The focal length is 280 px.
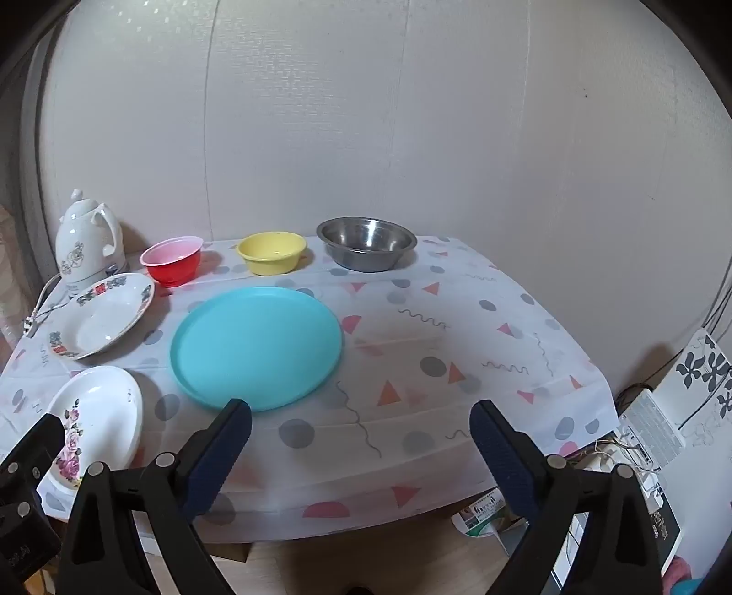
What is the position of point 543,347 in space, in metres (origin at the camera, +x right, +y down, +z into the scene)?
(0.274, 0.042, 0.355)

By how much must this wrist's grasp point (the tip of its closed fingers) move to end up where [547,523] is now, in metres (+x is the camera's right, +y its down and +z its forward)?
(0.042, 0.010, -0.089)

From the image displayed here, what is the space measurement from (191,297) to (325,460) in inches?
12.23

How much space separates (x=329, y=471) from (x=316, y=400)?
0.07m

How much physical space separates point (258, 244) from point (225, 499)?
1.359ft

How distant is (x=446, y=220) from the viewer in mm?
687

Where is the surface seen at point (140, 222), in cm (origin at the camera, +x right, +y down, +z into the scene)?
(-47.0, -20.8, 43.9)

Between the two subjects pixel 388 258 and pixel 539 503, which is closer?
pixel 539 503

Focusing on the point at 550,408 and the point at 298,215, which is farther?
the point at 298,215

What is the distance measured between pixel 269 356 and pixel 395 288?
228 mm

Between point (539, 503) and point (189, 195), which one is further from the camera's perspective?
point (189, 195)

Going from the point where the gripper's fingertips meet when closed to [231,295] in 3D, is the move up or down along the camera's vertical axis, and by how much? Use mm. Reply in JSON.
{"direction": "up", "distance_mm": 69}

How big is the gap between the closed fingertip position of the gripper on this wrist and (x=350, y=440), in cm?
12.2

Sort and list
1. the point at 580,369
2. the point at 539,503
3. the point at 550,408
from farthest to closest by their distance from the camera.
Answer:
the point at 580,369, the point at 550,408, the point at 539,503

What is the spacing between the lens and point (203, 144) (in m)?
0.41

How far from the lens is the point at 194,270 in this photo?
1.311 feet

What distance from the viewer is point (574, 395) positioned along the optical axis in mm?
282

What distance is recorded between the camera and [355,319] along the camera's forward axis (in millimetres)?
366

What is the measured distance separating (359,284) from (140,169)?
50.9 centimetres

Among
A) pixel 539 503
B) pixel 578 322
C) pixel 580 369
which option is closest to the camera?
pixel 539 503

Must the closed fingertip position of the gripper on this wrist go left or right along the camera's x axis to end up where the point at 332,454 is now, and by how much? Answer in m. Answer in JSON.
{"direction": "left", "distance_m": 0.024}

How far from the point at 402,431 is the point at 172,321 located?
1.039ft

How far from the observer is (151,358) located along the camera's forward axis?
264 millimetres

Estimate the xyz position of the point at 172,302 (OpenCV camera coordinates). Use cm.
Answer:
(-27.8, -2.5, 35.0)

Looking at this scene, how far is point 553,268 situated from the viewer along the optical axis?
891mm

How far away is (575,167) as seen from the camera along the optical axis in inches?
26.10

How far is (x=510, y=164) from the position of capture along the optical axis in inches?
24.70
